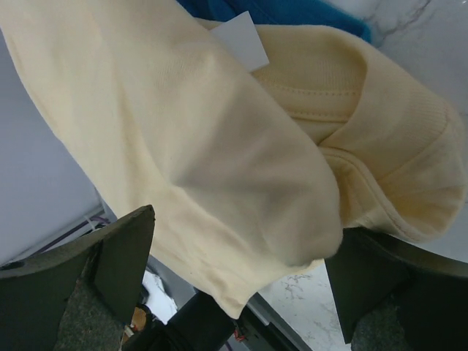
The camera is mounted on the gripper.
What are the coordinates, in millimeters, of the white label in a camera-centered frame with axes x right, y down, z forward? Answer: (0, -53, 106)
